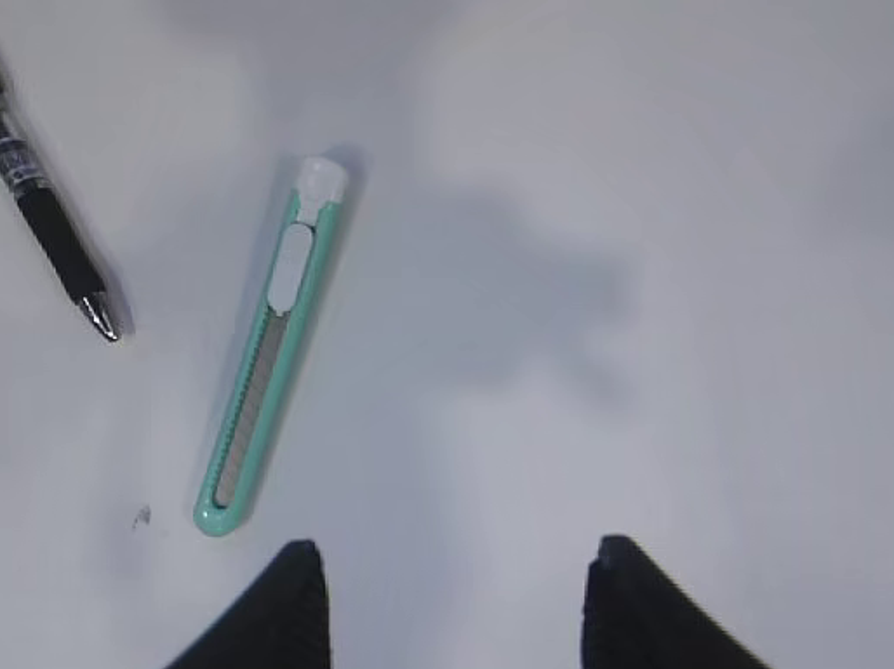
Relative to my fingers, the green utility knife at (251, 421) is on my left.
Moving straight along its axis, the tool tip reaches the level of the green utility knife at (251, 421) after 15.1 cm.
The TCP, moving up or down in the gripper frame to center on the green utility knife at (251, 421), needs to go 5.3 cm down.
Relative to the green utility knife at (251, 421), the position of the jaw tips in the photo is lower.
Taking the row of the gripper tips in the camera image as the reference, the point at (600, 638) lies below it.
